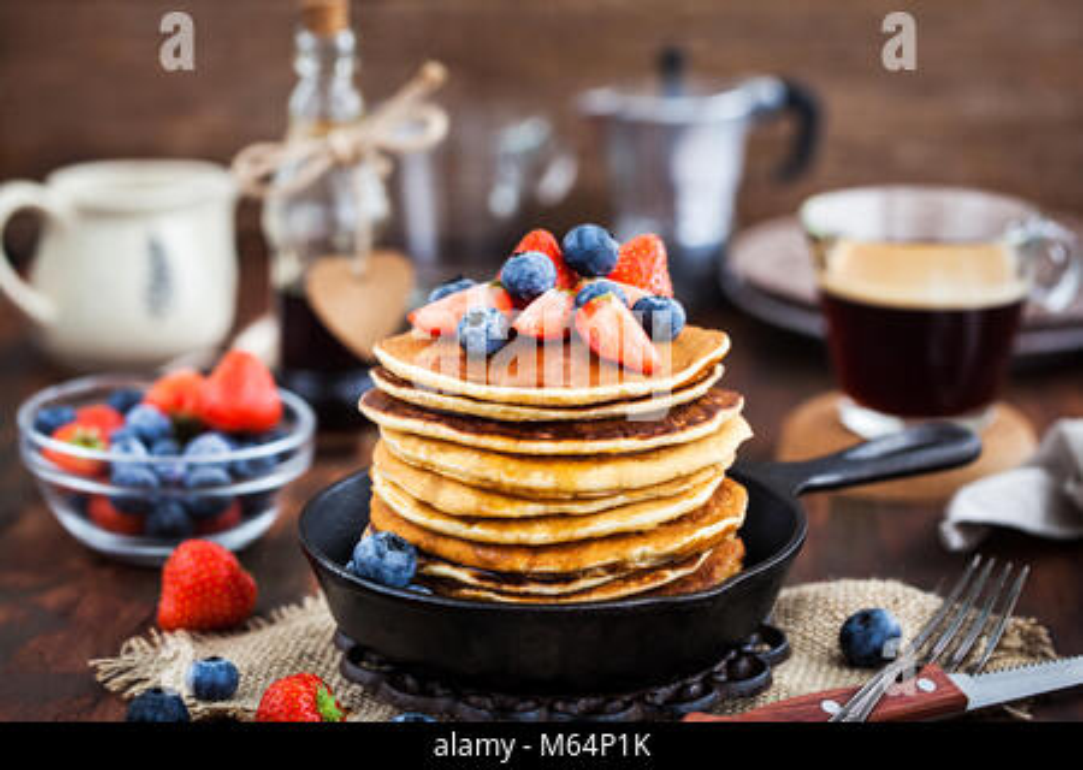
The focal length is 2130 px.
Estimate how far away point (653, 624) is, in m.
0.615
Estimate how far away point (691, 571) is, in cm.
64.3
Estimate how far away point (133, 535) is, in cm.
75.9
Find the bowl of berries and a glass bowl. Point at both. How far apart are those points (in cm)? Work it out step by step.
Bowl of berries: at (167, 455), depth ~ 76.0 cm
Glass bowl: at (133, 504), depth ~ 74.9 cm
Difference in the image plane ~ 1.9 cm
Depth difference = 76.0 - 74.9 = 1.1 cm
Total distance = sqrt(difference in the image plane**2 + depth difference**2) = sqrt(1.9**2 + 1.1**2) = 2.2 cm
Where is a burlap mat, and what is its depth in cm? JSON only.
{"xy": [314, 653], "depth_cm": 67.8}
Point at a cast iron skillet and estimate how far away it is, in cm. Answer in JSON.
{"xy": [619, 622], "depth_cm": 61.0}
